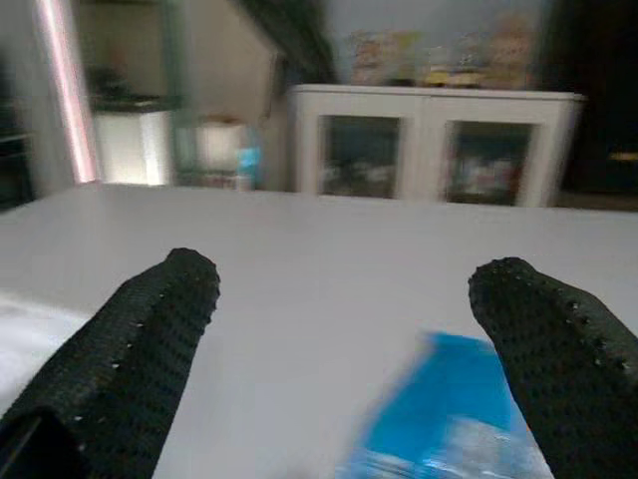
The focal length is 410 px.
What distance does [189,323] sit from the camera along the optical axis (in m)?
0.086

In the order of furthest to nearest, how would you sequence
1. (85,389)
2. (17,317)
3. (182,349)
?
(17,317), (182,349), (85,389)

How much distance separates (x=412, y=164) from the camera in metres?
1.120

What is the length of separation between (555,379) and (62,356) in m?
0.084

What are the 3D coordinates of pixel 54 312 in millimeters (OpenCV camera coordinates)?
(-200, 59, 313)

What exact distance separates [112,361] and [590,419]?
0.076 metres

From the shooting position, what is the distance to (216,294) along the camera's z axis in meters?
0.108

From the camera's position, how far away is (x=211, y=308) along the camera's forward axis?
103 mm

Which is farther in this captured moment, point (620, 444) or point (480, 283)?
point (480, 283)

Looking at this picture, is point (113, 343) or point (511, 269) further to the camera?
point (511, 269)

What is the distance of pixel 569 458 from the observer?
7.1 centimetres

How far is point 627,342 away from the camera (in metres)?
0.065

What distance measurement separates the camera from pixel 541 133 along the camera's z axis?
103.0 centimetres

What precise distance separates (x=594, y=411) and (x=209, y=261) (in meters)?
0.086

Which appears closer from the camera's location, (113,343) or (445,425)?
(113,343)

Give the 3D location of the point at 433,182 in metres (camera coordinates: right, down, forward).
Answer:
(0.327, -0.150, 1.128)

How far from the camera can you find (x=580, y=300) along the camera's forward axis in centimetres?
7.5

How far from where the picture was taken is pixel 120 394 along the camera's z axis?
0.061 metres

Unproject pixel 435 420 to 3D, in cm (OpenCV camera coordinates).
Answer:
(6.5, 10.0, 22.0)

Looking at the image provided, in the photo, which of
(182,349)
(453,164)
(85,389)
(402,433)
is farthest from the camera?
(453,164)
